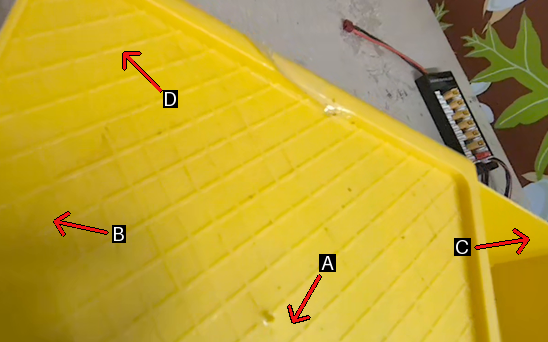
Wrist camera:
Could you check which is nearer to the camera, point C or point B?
point B
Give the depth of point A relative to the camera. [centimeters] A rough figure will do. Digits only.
15
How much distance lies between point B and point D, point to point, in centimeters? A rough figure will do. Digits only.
5
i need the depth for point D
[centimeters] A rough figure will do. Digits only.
14
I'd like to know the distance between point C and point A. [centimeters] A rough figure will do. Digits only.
20
